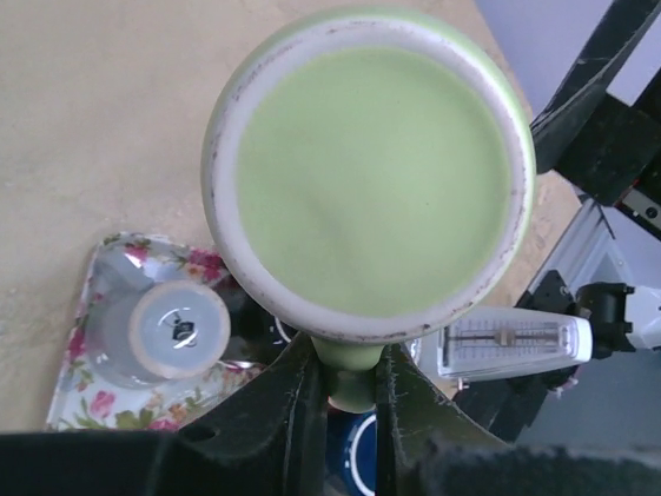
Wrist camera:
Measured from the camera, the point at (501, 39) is thirty-one inches away.
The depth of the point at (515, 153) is three inches.
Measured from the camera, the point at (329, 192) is three inches away.
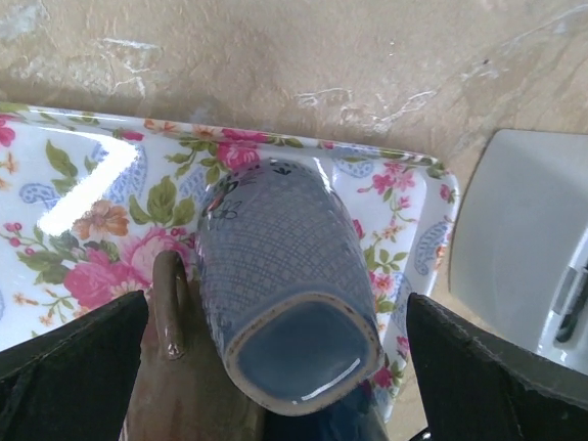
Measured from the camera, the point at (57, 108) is six inches away.
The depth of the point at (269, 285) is five inches.
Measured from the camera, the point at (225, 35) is seven inches away.
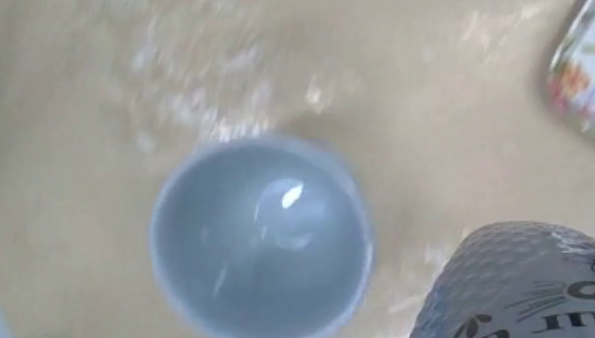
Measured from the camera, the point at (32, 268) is sixteen inches away.
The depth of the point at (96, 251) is fifteen inches.
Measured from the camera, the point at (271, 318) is twelve inches away.
